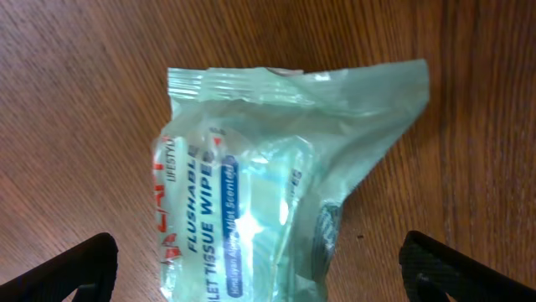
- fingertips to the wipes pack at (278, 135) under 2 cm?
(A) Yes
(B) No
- B
